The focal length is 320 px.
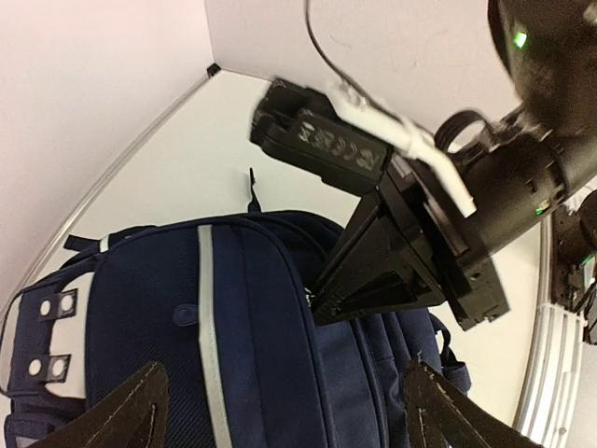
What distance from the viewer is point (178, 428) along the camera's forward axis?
14.5 cm

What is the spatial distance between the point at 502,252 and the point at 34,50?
74.1cm

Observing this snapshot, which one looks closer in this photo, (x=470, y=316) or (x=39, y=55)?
(x=470, y=316)

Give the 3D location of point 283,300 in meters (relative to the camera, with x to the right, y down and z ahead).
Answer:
(-0.004, 0.046, 0.177)

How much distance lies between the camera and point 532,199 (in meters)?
0.12

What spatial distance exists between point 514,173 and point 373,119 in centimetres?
7.6

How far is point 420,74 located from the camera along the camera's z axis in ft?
1.60

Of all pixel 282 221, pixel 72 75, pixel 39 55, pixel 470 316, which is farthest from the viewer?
pixel 72 75

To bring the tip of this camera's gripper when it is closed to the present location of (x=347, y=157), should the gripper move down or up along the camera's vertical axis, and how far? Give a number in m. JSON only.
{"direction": "up", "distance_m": 0.073}

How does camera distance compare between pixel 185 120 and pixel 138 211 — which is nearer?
pixel 138 211

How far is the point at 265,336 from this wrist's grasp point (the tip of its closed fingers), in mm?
79

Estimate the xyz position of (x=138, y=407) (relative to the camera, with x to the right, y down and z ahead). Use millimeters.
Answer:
(-41, 51, 68)

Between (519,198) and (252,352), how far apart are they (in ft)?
0.52

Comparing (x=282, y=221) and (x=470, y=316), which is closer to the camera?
(x=470, y=316)

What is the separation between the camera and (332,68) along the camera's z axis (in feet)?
1.85

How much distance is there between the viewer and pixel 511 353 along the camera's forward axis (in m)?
0.33

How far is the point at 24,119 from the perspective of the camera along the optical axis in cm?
32.9

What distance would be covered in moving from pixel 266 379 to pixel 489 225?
138 mm

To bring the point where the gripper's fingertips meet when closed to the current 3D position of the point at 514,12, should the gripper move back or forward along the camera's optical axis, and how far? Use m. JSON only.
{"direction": "back", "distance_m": 0.021}

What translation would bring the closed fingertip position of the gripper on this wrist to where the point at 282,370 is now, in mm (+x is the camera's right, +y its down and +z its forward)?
(-5, 30, 65)

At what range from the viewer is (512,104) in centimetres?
42.9

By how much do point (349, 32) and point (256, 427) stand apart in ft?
1.88

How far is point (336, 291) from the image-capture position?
16.5 cm

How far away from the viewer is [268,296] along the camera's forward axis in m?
0.18

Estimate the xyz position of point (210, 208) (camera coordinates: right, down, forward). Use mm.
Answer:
(-117, -14, 455)

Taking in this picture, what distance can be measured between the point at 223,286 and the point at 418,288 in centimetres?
11.2

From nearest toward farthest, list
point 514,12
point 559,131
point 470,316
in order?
point 514,12 < point 559,131 < point 470,316
